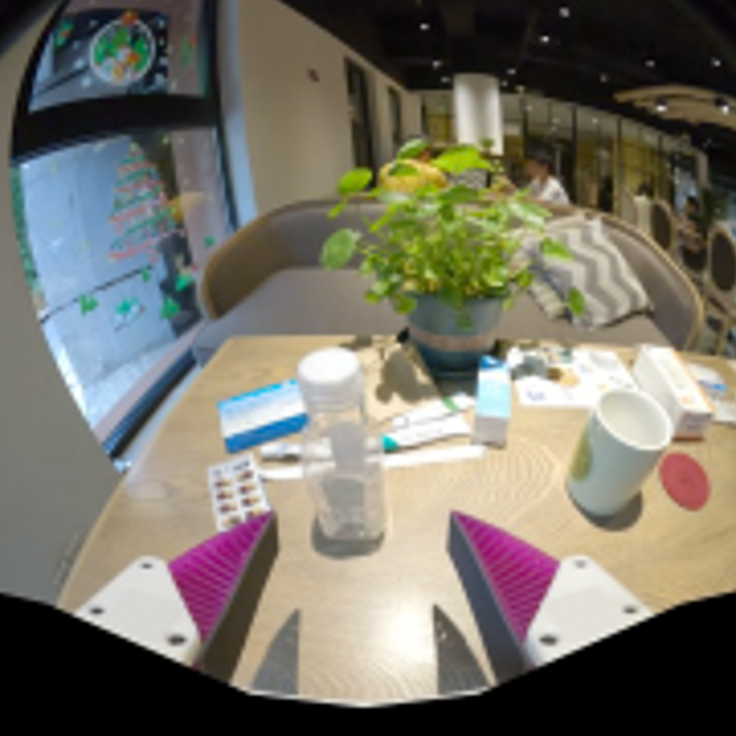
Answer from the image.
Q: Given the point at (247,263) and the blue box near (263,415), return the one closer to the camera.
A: The blue box near (263,415)
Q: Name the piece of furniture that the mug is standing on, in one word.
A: Table
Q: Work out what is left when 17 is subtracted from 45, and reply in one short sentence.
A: Subtracting 17 from 45 leaves 28.
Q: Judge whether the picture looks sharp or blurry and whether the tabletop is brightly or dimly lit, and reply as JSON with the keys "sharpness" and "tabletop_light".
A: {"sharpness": "blurry", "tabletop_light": "bright"}
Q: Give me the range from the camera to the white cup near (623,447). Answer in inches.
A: Roughly 9 inches
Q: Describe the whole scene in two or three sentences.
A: A wooden table in a café-like room holds a potted plant, a clear bottle, a pale mug and several small boxes and packets. Behind it is a curved, cushioned seat with a zigzag-patterned pillow, and a window with festive decorations is on the left. Two gripper fingers with magenta inner surfaces reach in from the bottom of the picture.
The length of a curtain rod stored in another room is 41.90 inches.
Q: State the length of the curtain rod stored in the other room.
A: 41.90 inches
